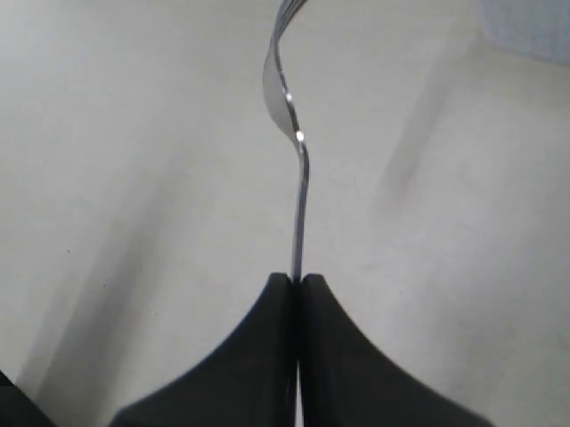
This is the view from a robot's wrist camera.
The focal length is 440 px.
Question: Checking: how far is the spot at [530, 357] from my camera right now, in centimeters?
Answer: 21.0 centimeters

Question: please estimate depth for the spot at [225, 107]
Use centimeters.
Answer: 32.0 centimeters

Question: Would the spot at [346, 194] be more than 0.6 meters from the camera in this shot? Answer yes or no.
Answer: no

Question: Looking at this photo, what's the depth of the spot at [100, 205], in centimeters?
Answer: 35.5 centimeters

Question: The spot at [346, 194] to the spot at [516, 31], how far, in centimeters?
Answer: 12.1 centimeters

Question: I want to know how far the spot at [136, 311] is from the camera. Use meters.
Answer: 0.319 meters

